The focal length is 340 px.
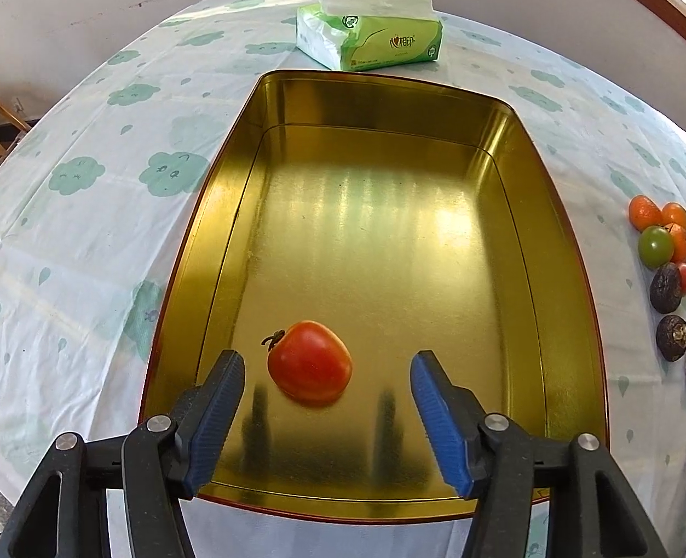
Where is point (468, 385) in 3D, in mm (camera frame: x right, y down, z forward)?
(62, 53, 153)

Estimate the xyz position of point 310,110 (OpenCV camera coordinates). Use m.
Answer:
(-0.023, -0.121, 0.220)

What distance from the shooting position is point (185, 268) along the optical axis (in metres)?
0.124

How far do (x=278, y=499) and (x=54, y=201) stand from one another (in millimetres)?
267

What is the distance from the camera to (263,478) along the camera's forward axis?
4.96 inches

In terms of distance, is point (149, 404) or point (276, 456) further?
point (276, 456)

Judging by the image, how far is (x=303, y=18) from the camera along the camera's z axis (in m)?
0.271

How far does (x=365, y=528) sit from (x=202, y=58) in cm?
44.2

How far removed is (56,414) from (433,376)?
191 mm

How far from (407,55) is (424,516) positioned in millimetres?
369

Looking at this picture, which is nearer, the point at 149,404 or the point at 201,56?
the point at 149,404

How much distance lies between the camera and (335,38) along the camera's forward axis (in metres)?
0.255

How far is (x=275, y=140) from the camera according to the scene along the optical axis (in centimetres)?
22.5

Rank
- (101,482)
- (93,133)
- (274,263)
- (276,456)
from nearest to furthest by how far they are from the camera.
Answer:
(101,482) → (276,456) → (274,263) → (93,133)

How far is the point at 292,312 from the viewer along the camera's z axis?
0.166 meters

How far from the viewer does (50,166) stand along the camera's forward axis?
0.212m

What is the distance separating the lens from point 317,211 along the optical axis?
19.8cm
